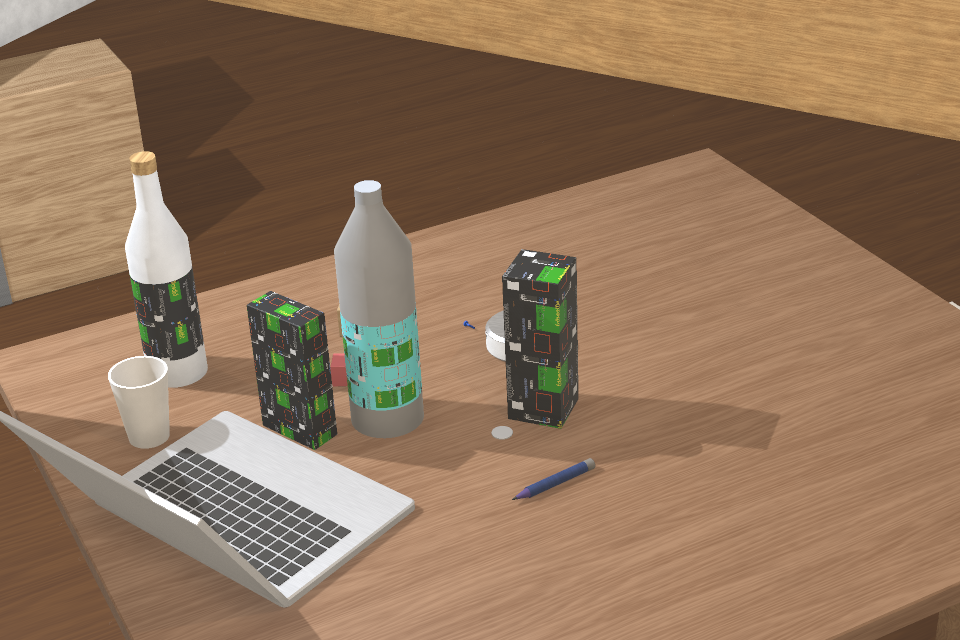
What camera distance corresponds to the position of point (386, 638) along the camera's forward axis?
1.667 m

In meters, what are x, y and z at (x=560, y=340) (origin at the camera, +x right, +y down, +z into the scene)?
(0.092, 0.023, 1.901)

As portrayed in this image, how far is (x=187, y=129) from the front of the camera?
15.243 feet

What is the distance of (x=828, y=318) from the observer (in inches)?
84.51

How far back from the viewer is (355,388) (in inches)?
76.42

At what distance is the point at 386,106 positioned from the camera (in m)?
4.721

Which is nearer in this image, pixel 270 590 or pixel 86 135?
pixel 270 590

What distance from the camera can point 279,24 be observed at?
17.384 feet

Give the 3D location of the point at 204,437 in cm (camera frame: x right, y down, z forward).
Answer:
(-32.5, 13.9, 195.9)

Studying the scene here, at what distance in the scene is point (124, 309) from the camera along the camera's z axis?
12.524ft

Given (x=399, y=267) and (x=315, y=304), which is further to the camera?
(x=315, y=304)

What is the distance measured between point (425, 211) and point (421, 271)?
1.881 meters

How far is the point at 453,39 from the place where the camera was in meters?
5.070

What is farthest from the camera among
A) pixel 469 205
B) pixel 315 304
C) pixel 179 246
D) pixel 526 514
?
pixel 469 205

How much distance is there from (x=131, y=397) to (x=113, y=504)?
16.2 centimetres

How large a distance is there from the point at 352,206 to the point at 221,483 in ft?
7.791

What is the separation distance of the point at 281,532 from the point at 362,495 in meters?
0.105
